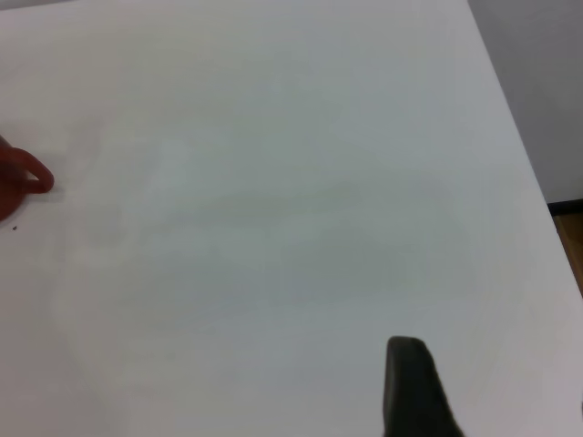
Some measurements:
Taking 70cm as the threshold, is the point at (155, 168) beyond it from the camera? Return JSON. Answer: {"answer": false}
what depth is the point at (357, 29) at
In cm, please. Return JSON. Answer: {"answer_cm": 60.2}
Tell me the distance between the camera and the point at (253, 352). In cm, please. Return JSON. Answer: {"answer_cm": 43.2}
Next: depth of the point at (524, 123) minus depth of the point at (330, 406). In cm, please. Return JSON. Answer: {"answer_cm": 53.3}
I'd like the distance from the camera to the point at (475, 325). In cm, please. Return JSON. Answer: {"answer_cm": 44.0}
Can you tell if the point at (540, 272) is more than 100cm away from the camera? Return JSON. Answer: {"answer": false}
